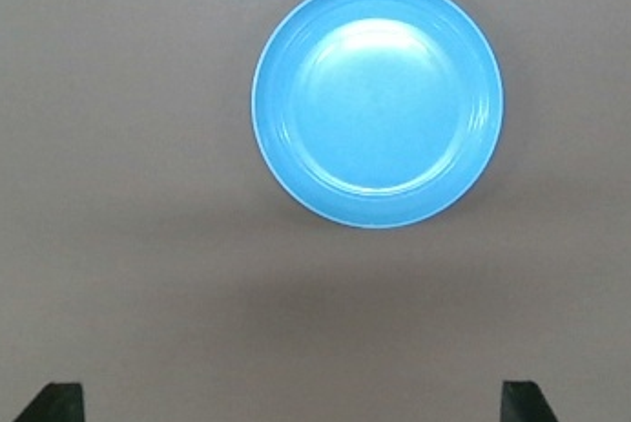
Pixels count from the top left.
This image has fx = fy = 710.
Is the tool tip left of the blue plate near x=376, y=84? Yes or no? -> yes
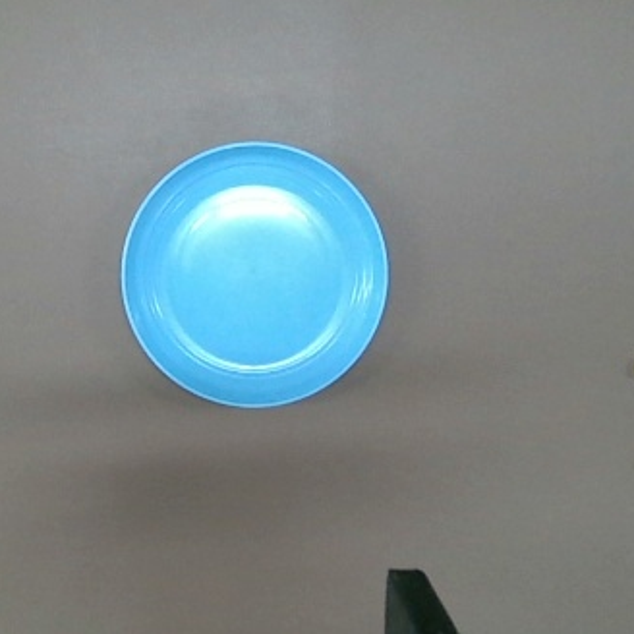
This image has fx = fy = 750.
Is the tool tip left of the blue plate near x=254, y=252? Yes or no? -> yes
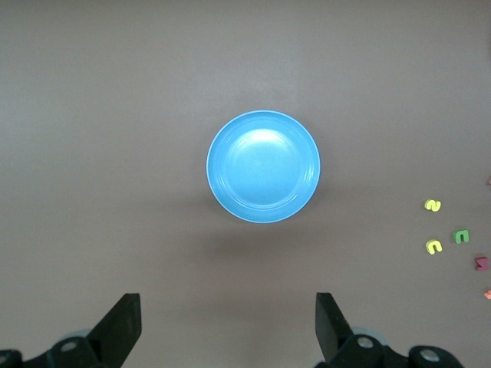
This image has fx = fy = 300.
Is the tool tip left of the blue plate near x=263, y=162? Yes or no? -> yes
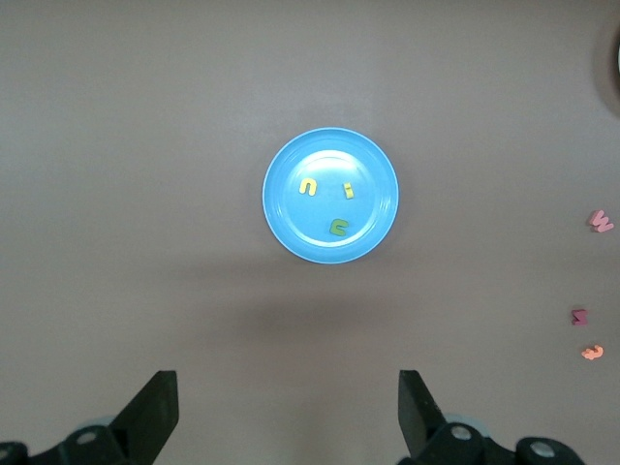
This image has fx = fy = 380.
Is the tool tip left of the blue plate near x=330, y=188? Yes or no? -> yes
